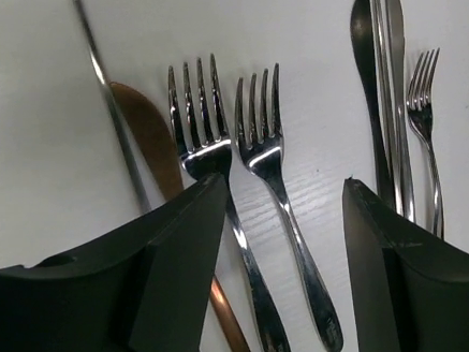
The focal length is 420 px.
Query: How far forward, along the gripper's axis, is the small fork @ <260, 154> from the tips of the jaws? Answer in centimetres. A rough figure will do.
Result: Close to 5 cm.
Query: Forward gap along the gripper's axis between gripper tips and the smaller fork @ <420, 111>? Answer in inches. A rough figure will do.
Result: 4 in more.
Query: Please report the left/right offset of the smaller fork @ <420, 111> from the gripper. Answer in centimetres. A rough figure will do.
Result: For the smaller fork @ <420, 111>: 9 cm right.
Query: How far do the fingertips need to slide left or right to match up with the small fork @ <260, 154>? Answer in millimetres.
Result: Roughly 13 mm left.
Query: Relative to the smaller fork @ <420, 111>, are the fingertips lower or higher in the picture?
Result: The fingertips are lower in the picture.
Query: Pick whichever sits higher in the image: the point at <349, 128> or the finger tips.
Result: In the image, the point at <349, 128> appears higher than the finger tips.
